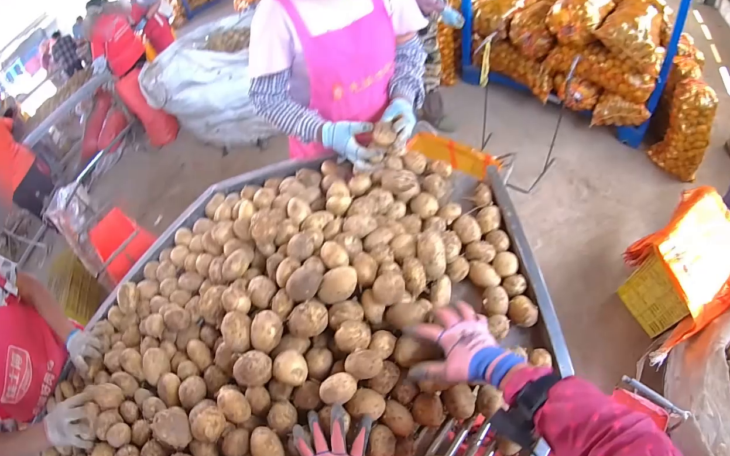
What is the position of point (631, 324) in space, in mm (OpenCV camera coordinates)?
(1149, 410, 1209)

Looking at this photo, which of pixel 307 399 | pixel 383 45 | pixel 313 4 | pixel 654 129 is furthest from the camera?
pixel 654 129

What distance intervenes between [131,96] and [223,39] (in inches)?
32.25

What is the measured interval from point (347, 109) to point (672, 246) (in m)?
1.094

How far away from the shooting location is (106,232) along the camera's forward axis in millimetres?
1144

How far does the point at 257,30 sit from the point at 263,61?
0.256 feet

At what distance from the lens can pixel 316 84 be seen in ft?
2.598

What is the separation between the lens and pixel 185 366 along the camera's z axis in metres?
0.601

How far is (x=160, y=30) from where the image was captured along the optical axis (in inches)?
99.66

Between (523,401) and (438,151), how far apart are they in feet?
2.792

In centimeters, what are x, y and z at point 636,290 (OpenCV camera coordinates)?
(110.9, 24.4, 115.2)

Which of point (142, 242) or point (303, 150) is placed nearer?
point (303, 150)

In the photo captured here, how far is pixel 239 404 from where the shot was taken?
49.7 centimetres

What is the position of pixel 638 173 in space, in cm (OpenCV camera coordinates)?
(159.3, -35.6, 165.4)

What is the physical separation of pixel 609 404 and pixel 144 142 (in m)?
3.644

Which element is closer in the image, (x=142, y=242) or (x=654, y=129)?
(x=142, y=242)

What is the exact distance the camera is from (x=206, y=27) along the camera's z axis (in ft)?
7.397

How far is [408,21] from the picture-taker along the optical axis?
30.73 inches

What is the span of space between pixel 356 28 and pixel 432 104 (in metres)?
1.364

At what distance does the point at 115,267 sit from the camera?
3.628 ft

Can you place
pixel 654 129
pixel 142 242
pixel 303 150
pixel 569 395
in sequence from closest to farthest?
1. pixel 569 395
2. pixel 303 150
3. pixel 142 242
4. pixel 654 129

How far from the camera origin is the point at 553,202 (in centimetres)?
163.2
